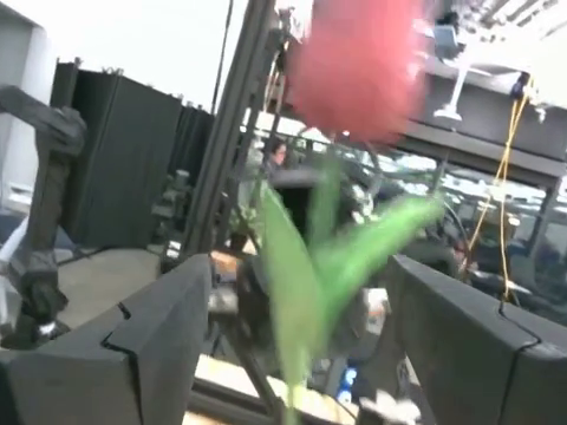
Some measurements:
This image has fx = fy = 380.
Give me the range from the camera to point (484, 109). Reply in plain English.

It's about 14.8 ft away.

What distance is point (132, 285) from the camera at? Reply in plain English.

Roughly 10.4 ft from the viewpoint.

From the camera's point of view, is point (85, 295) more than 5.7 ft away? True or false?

true

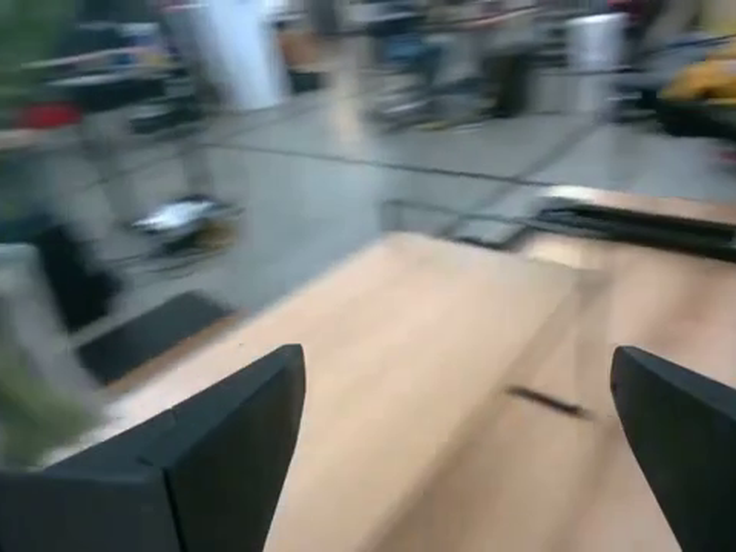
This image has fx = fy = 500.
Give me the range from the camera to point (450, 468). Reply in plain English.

It's about 1.4 ft away.

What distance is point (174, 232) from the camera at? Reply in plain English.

Roughly 9.5 ft from the viewpoint.

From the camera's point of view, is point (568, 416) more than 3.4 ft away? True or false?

false

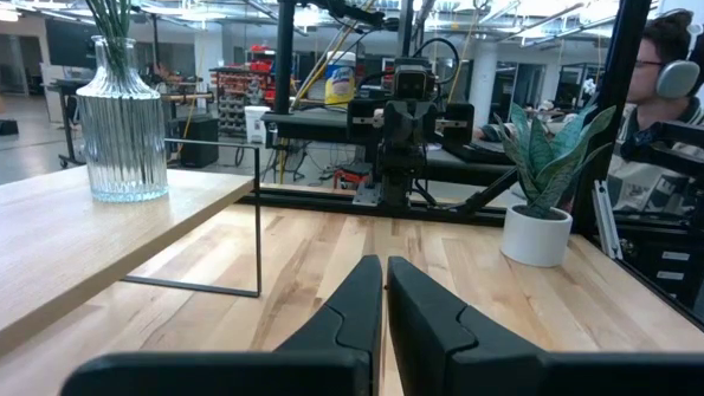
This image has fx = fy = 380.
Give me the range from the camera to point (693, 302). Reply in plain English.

It's about 2.4 ft away.

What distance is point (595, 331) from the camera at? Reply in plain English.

Roughly 1.4 ft from the viewpoint.

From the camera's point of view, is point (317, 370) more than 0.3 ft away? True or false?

false

